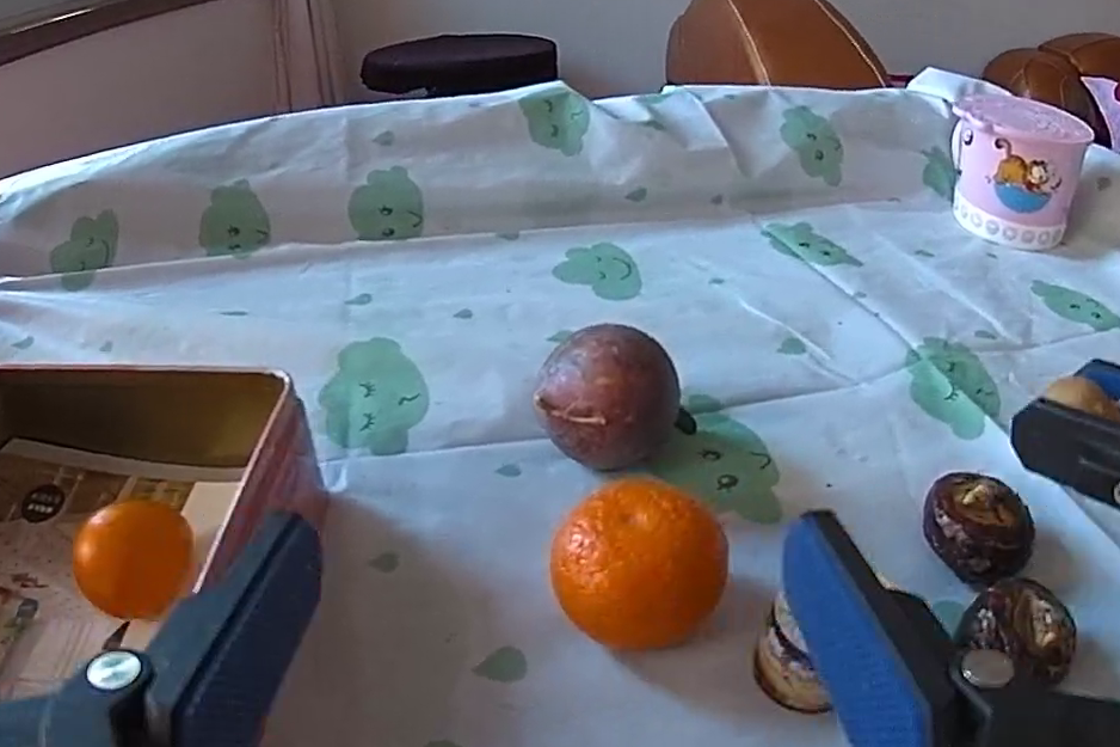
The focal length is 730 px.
Input: Planning a pinch grasp on the reddish-brown round fruit at 605,387: how wide is it (centimetres)? Digits only.
Output: 4.6
Input: As seen in the photo, which lies farther from the camera: the orange at 639,559 or the reddish-brown round fruit at 605,387?
Output: reddish-brown round fruit
Input: Quick check: width of the orange at 639,559 (centimetres)? Digits only.
Output: 4.4
